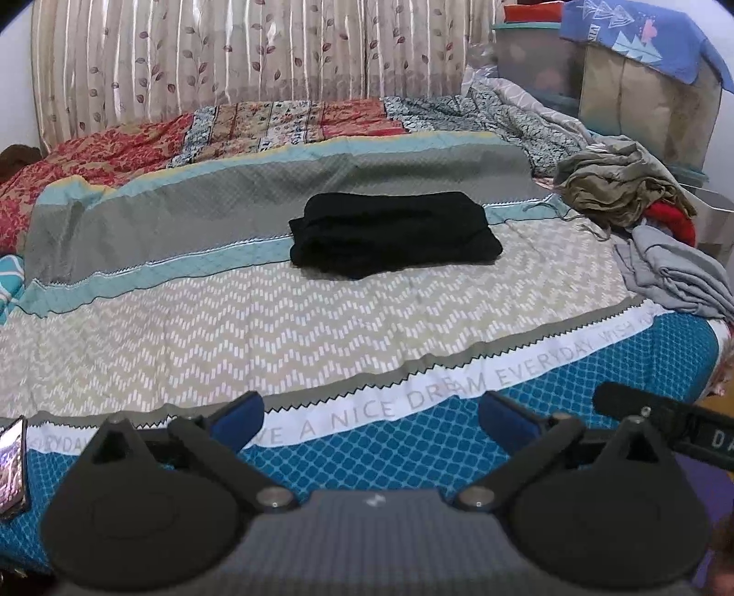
Q1. Give the depth of point column 223, row 400 relative to the camera. Answer in cm.
A1. 31.8 centimeters

Q2. Can you tell me which is farther away, point column 297, row 81 or point column 476, row 433?
A2. point column 297, row 81

Q3. Is point column 394, row 46 or is point column 604, row 273 the farther one from the camera?
A3. point column 394, row 46

Q4. Estimate the camera's range to point column 224, row 42. Answer in cm.
A4. 87.7 centimeters

Q5. Give the depth of point column 382, row 464 relative to the camera. Answer in cm.
A5. 25.9 centimeters

Q6. Please give distance of point column 476, row 433 from point column 224, row 42. Answer in cm.
A6. 143.2 centimeters

Q7. What is the distance between point column 297, row 81 and point column 394, row 46, measured point to point in cm?
A7. 43.4 centimeters

